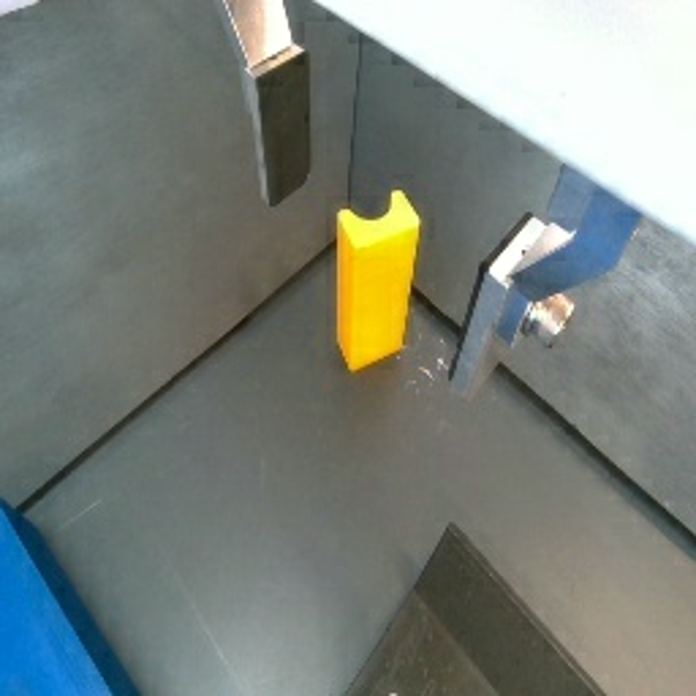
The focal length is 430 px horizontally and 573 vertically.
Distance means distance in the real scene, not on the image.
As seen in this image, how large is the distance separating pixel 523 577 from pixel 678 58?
10.28 inches

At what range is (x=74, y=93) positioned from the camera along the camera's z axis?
0.290 m

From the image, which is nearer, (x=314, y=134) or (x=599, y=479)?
(x=599, y=479)

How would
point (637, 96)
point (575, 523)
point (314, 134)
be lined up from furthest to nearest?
1. point (314, 134)
2. point (575, 523)
3. point (637, 96)

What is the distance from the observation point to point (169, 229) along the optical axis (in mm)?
324

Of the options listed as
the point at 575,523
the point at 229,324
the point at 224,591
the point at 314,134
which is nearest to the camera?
the point at 224,591

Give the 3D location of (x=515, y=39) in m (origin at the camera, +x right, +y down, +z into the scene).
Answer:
(0.030, -0.040, 0.071)

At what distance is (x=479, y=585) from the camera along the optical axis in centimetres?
23.8

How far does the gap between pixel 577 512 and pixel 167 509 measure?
0.922 ft

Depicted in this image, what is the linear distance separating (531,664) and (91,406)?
30.4cm

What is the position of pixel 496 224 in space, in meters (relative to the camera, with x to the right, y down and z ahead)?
(0.126, -0.076, 0.341)

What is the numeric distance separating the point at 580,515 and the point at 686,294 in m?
0.130

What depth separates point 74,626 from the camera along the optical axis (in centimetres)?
21.4

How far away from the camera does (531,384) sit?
1.056 ft

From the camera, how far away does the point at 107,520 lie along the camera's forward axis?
0.284 m

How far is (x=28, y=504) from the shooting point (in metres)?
0.288

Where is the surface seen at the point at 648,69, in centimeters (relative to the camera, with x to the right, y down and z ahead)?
(4.6, -3.1, 6.2)

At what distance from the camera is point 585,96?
6.7 cm

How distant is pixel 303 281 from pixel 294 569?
0.630ft

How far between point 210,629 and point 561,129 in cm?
26.6

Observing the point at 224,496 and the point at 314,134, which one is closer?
the point at 224,496

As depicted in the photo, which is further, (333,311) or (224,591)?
(333,311)

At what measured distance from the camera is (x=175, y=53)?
1.061 feet
